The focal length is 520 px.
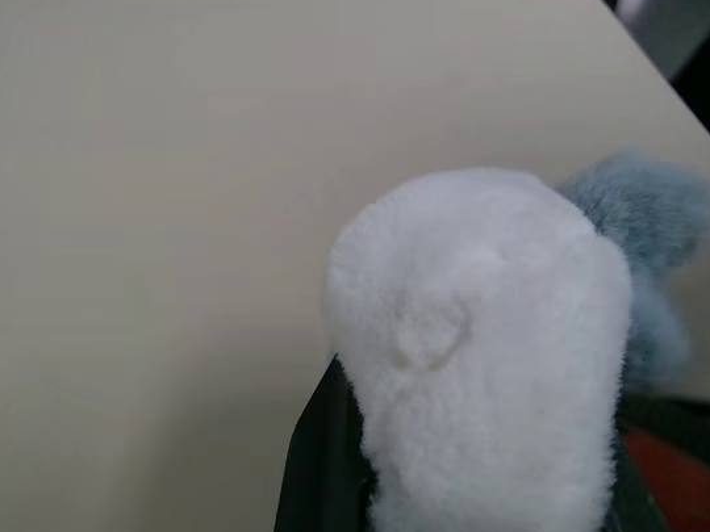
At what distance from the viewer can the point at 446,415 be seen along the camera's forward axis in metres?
0.057

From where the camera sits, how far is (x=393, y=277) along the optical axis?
6.6 centimetres

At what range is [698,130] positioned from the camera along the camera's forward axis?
0.901 ft

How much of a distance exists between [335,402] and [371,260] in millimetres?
20

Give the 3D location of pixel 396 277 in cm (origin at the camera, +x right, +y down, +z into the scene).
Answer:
(0.5, 0.2, 6.6)

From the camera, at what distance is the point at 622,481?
61mm

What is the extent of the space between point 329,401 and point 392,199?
1.19 inches

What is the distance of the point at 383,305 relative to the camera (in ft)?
0.216

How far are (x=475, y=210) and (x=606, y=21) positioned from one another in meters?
0.360

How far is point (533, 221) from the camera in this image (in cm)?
6.5

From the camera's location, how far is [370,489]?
2.41 inches

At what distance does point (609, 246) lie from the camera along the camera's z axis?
64 mm

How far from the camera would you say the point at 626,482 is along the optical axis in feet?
0.200

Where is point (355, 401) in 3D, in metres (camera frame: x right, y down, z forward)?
(0.000, 0.018, 0.069)

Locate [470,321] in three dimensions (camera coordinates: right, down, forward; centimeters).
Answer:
(1.3, 0.6, 5.9)

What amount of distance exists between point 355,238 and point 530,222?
2.4cm

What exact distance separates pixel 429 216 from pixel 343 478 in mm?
35

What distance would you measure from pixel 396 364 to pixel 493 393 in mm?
12
